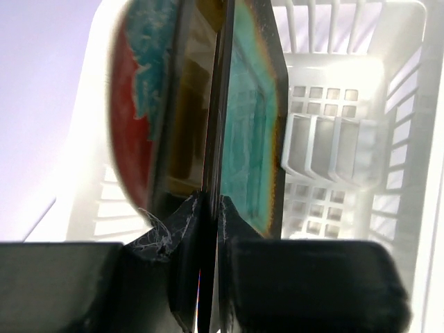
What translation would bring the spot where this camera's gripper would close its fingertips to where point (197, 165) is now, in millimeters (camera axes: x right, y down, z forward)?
(-13, -20, 69)

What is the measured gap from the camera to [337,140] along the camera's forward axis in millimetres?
274

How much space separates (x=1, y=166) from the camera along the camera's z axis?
0.346m

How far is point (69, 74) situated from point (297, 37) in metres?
0.269

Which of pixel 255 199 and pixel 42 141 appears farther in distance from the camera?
pixel 42 141

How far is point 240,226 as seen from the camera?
0.096 meters

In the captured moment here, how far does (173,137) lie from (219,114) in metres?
0.089

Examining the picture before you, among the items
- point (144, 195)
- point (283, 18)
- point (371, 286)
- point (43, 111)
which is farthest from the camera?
point (43, 111)

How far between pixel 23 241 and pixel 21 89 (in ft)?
0.999

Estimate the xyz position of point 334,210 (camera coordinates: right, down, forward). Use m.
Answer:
(0.129, 0.048, 0.312)

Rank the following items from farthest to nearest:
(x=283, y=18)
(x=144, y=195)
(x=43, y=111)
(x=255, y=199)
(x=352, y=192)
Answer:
(x=43, y=111) > (x=352, y=192) > (x=283, y=18) > (x=255, y=199) > (x=144, y=195)

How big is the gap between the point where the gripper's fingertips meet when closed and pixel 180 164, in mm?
70

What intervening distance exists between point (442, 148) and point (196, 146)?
166 mm

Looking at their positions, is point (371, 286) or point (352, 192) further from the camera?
point (352, 192)

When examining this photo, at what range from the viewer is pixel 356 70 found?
0.314 m

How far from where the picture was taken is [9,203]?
397 millimetres

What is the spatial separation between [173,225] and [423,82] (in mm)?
210

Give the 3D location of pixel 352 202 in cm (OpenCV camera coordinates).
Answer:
(14.8, 3.8, 30.8)

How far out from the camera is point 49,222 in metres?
0.454

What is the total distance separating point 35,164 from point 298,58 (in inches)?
14.98

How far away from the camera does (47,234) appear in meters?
0.452

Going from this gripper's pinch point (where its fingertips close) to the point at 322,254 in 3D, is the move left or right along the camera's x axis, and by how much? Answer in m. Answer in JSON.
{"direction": "right", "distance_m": 0.018}

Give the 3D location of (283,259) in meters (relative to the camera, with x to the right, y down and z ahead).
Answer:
(0.007, 0.011, 0.032)

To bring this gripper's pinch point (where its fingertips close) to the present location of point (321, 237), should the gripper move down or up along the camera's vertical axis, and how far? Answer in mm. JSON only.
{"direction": "down", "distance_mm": 61}

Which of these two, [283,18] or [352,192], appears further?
[352,192]

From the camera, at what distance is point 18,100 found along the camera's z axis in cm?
30.3

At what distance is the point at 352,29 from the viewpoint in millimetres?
266
